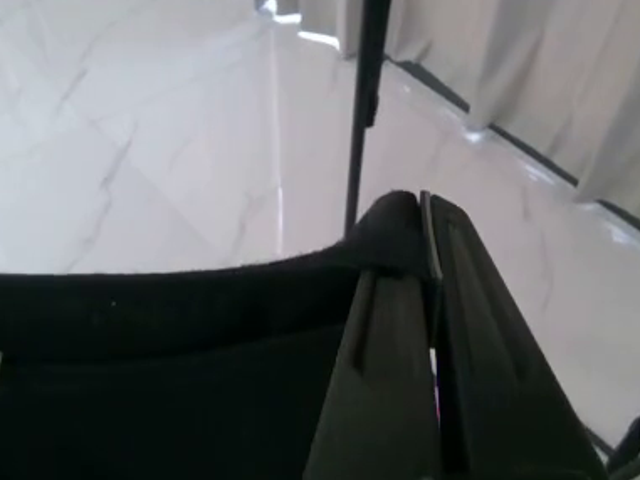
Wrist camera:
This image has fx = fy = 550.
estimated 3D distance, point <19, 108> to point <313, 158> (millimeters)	877
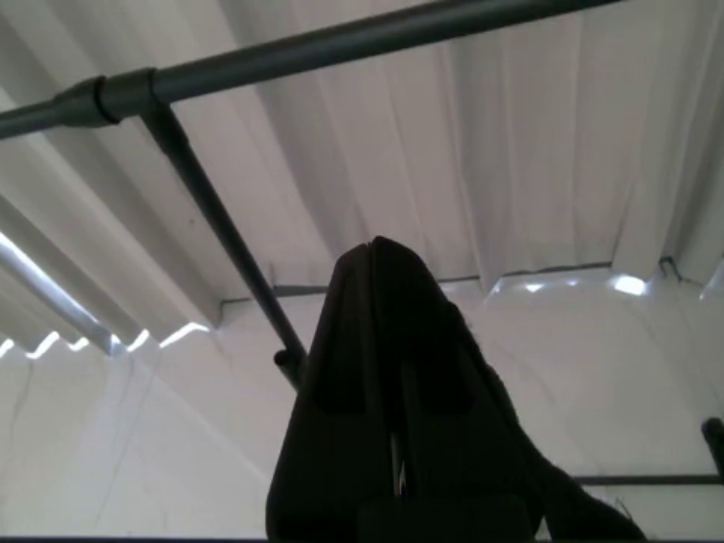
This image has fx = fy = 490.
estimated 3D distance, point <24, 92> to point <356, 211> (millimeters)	855
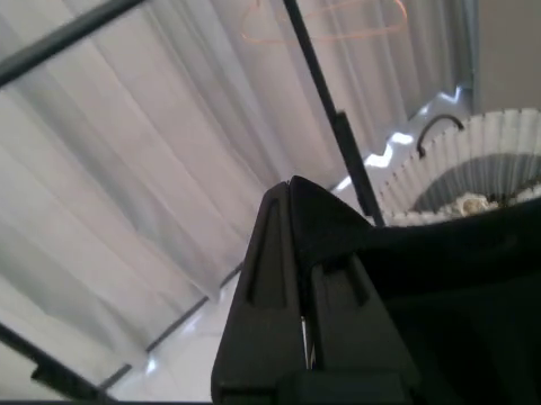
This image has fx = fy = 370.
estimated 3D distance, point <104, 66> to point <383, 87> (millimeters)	1223
